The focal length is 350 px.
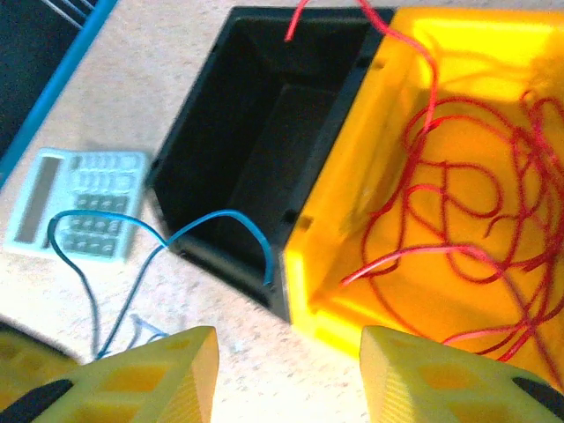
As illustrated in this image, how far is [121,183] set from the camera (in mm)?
342

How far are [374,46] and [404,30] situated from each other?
0.016 meters

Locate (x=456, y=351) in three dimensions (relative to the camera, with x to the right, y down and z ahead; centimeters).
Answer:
(3.7, 2.9, 7.3)

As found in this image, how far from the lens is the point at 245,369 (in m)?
0.243

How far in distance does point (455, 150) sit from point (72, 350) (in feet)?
1.222

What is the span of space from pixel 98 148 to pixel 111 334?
220 mm

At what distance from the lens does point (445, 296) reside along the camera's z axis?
196 millimetres

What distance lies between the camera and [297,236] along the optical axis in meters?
0.166

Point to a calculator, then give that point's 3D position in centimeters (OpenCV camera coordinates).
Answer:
(80,198), at (-21.0, -1.7, 35.5)

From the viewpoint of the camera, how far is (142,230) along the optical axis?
332mm

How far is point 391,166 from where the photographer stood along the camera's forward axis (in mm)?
215

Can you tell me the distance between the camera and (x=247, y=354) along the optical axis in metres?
0.246

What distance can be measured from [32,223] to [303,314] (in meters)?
0.330

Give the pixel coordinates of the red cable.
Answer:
(414, 250)

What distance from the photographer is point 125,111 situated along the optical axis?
0.404 m

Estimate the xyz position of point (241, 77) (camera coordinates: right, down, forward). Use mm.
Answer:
(-31, -102, 255)

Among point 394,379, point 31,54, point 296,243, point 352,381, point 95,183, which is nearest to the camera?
point 394,379

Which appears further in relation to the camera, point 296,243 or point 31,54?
point 31,54

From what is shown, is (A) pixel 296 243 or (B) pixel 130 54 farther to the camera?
(B) pixel 130 54
